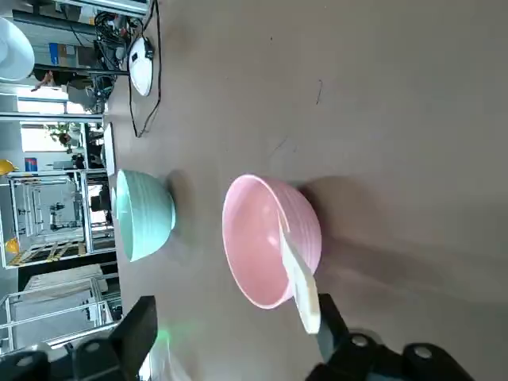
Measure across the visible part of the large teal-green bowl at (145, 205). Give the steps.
Real size ≈ 16.6 cm
Edge pixels: (145, 174), (145, 255)
Size in pixels = 255 - 174 = 81 px
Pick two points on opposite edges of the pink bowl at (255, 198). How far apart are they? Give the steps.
Real size ≈ 10.8 cm
Edge pixels: (271, 178), (271, 308)
Size in pixels = 308 - 178 = 130 px
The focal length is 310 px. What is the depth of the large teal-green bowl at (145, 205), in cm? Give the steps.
Depth = focal length · real size / size in pixels = 310 · 16.6 / 81 = 63.5 cm
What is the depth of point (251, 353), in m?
0.42
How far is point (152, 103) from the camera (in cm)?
75.3
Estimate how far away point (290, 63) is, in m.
0.30
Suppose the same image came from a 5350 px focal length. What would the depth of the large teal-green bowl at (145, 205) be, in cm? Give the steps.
Depth = focal length · real size / size in pixels = 5350 · 16.6 / 81 = 1096.4 cm
